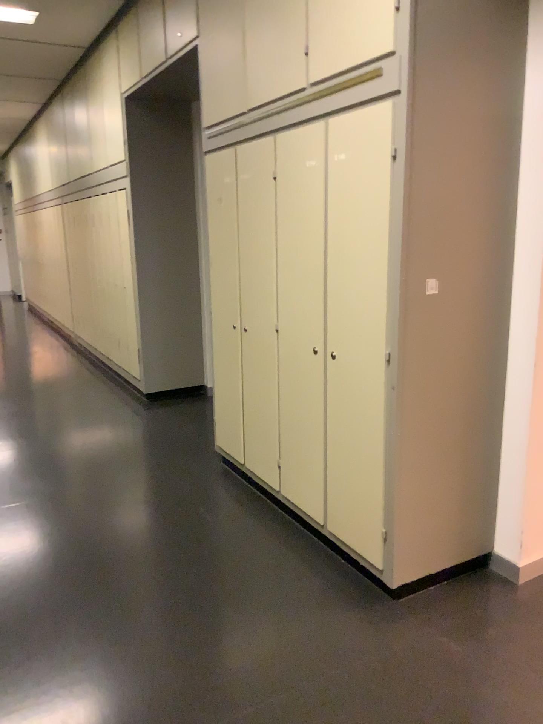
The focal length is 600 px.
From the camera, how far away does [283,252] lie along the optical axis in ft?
8.81

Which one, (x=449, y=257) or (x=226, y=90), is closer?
(x=449, y=257)

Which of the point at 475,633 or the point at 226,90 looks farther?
the point at 226,90

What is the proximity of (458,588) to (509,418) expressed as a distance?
71 cm

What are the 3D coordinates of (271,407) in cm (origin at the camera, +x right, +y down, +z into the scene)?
(1, 26, 295)

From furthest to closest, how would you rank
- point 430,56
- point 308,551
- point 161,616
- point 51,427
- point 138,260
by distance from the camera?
point 138,260
point 51,427
point 308,551
point 161,616
point 430,56

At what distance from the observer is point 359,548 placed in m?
2.42

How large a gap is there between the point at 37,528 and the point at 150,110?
328cm

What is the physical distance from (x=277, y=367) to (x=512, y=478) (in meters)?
1.13

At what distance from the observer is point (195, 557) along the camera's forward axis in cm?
266

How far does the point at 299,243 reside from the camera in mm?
2545

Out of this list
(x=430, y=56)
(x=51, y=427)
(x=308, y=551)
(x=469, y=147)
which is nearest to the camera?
(x=430, y=56)

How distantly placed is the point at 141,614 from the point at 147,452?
1705mm

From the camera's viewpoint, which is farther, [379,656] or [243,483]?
[243,483]

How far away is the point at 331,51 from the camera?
7.38 feet

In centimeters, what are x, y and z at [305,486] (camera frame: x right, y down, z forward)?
(16, 61, 276)

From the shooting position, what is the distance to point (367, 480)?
231 centimetres

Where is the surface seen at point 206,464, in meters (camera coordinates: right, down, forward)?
(-0.40, 0.68, 3.73)

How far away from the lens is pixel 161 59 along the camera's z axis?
12.4 feet

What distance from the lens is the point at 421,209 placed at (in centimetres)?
203

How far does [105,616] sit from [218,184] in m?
2.09

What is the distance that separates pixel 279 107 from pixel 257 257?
2.25 ft

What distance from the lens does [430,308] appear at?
2137 mm
